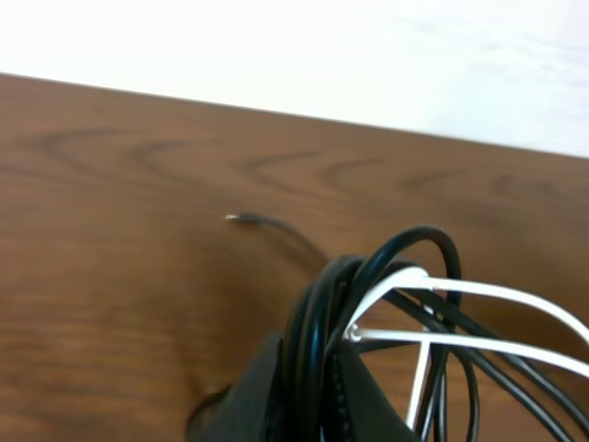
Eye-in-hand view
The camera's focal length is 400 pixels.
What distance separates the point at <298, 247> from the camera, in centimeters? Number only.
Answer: 38.7
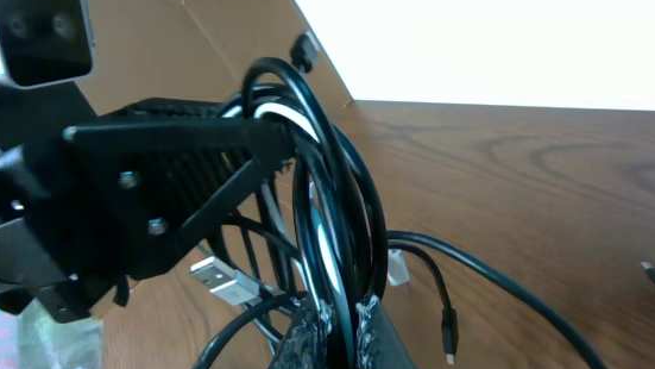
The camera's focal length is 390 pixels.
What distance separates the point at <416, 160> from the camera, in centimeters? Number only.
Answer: 64.7
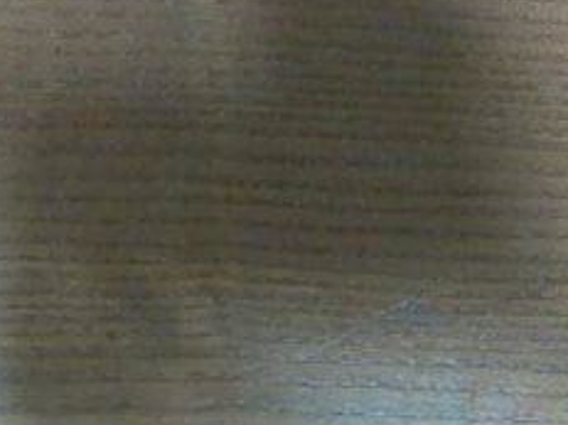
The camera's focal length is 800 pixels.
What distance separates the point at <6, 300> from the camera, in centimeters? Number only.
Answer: 16.8
